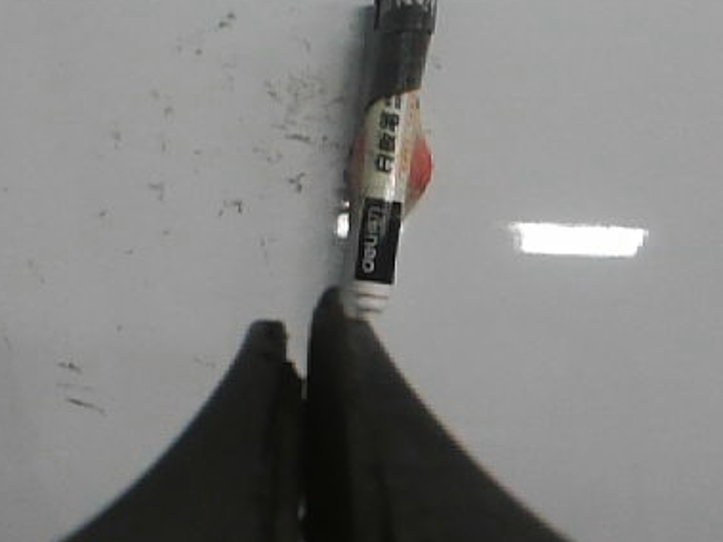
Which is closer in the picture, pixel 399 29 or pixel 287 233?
pixel 399 29

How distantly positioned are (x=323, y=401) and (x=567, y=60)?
0.272m

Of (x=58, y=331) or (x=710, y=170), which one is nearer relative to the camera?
(x=58, y=331)

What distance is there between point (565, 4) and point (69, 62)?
18.6 centimetres

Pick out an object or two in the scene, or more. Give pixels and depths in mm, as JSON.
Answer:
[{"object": "black-capped marker", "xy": [388, 140], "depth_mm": 316}]

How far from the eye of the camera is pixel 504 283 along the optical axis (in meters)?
0.349

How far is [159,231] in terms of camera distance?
333 millimetres

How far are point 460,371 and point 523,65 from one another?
0.380 feet

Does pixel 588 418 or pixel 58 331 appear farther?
pixel 588 418

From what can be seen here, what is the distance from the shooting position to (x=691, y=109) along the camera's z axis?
35.7 cm

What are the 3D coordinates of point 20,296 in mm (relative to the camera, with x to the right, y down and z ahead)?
(-120, 9, 327)

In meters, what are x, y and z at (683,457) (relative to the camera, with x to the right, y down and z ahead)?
(0.116, 0.066, 0.355)

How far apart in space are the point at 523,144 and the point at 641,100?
0.048 m

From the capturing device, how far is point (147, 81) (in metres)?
0.332

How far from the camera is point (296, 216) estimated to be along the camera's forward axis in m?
0.340

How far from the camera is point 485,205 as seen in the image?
348mm

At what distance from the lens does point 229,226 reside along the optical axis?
1.104 feet

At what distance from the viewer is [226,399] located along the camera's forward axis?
104 millimetres
